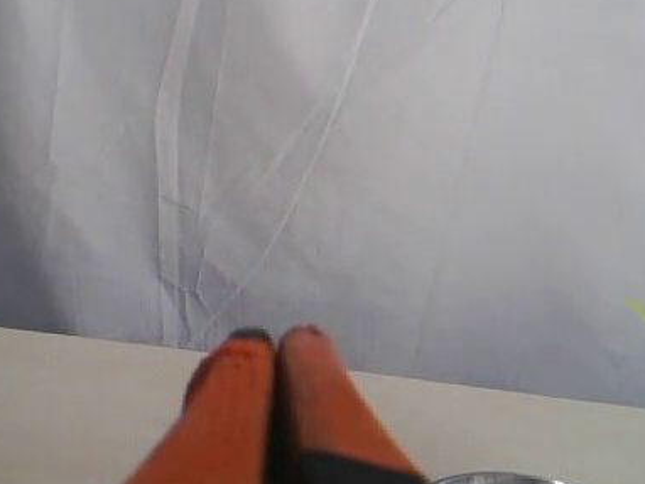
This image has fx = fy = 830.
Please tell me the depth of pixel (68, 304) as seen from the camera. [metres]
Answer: 0.756
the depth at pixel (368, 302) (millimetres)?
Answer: 809
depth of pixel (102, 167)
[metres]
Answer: 0.724
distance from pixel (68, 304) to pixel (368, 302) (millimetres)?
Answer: 281
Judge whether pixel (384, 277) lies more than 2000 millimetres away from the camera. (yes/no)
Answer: no
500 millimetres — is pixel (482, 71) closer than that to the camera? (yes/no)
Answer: no
